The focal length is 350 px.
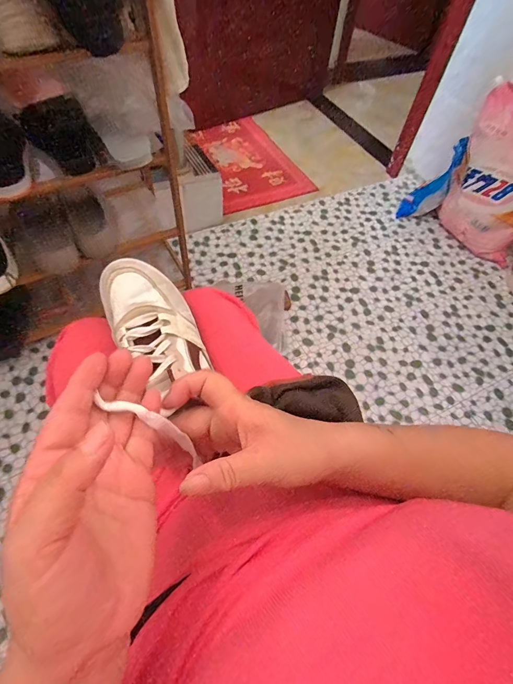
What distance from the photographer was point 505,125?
1046 millimetres

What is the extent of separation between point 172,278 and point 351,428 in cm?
86.1

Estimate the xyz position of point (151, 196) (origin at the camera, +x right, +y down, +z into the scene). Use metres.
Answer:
(-0.275, -0.384, 0.916)

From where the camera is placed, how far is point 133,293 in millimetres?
402

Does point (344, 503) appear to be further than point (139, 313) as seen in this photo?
No

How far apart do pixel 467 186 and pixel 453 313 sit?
1.611 ft

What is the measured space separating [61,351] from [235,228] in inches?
37.50

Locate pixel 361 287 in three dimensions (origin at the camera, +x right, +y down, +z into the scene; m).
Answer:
(0.346, -0.179, 1.145)

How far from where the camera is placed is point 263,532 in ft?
0.888

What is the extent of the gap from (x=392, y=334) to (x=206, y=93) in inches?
55.21

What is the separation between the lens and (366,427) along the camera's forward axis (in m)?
0.281

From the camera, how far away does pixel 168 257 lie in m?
1.036

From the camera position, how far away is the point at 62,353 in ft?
1.408

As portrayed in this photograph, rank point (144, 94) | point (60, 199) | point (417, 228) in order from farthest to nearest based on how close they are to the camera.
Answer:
point (417, 228)
point (60, 199)
point (144, 94)

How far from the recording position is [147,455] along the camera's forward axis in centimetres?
21.6

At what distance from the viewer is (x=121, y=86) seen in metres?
0.620

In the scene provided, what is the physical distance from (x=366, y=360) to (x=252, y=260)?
49.9 centimetres

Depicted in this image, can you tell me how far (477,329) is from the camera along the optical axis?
3.635 ft

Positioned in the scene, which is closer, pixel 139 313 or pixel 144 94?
pixel 139 313

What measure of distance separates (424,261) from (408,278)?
0.130 m

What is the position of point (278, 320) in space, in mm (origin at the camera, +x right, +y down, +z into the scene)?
(62, -62, 998)

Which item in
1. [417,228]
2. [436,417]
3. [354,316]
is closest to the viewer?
[436,417]

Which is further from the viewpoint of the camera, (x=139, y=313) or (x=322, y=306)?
(x=322, y=306)
